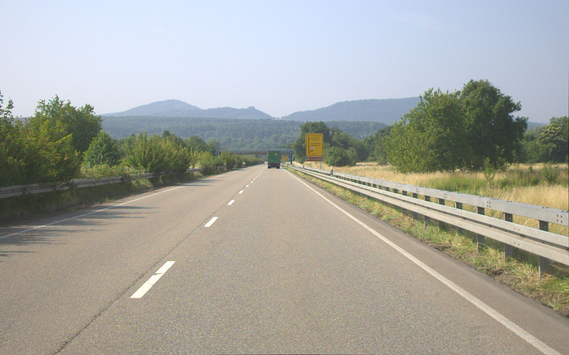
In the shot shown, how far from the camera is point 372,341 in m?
8.61

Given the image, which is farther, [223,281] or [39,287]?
[223,281]

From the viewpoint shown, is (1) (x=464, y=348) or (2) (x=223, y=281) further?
(2) (x=223, y=281)

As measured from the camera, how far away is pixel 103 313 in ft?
32.5

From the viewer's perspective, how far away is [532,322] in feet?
31.7

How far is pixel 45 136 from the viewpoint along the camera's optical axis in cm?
3184

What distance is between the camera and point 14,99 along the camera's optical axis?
2749cm

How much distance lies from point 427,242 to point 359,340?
10656 mm

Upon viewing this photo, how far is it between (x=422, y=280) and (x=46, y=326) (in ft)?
18.0

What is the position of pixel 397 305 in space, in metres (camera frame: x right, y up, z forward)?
(1.23, -1.39, 10.82)

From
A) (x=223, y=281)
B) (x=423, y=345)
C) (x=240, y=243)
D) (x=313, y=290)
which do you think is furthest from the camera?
(x=240, y=243)

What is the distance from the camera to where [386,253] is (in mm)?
16719

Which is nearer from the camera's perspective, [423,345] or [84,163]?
[423,345]

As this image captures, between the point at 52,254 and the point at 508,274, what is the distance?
6.93m

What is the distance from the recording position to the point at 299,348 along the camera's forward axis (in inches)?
327

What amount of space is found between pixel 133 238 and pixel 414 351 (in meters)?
11.2

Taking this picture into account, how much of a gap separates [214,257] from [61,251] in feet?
8.73

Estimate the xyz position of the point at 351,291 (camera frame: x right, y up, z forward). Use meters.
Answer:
(0.82, -1.38, 11.95)

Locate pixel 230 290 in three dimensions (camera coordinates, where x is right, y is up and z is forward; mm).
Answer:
(-613, -1361, 11945)

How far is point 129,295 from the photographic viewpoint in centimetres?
1126

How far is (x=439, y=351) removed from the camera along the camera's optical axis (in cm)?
822

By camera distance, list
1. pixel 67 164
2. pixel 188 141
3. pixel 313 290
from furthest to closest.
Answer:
pixel 188 141 → pixel 67 164 → pixel 313 290

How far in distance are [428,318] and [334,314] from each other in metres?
0.92
